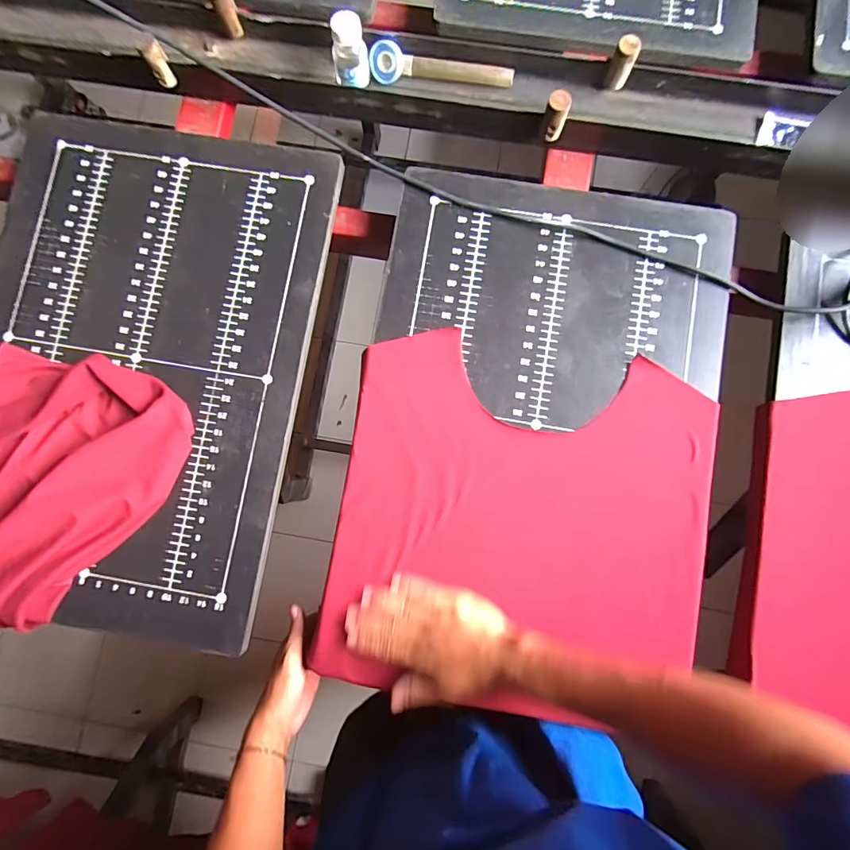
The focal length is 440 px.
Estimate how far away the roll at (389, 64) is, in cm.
53.2
